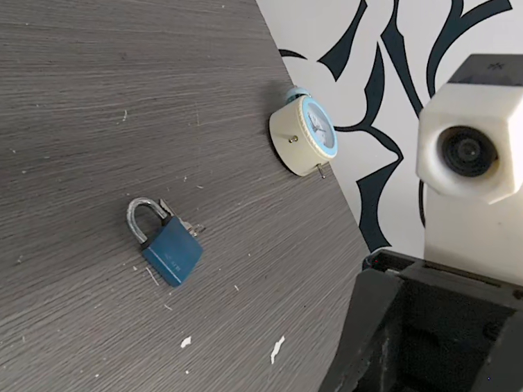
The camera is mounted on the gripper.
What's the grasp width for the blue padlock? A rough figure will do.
43 mm.

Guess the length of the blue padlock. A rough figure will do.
71 mm.

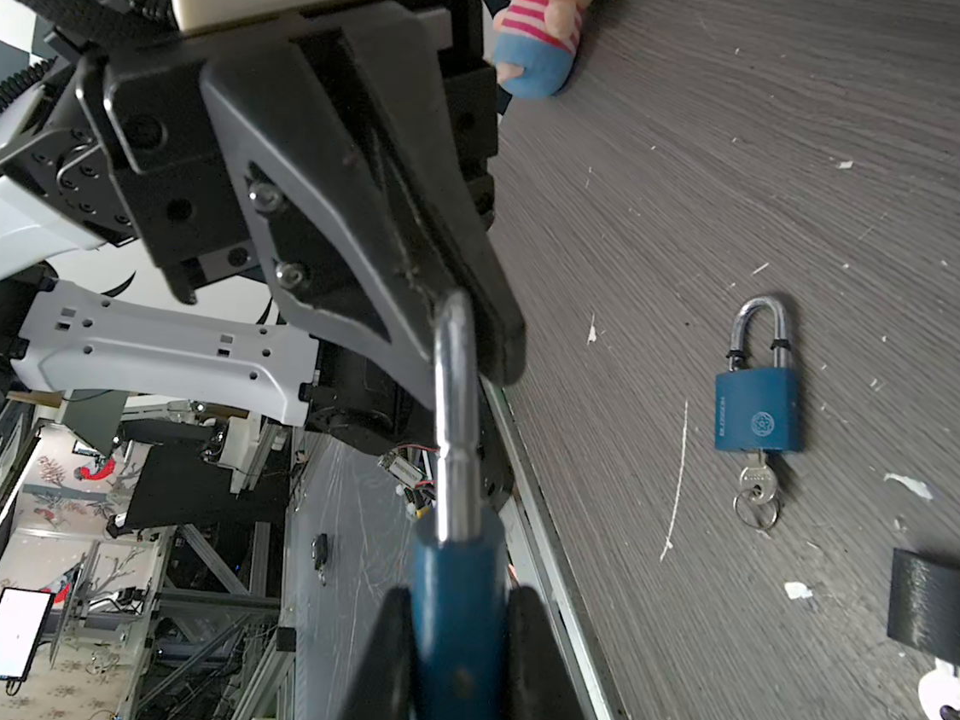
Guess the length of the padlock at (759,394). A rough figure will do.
74 mm.

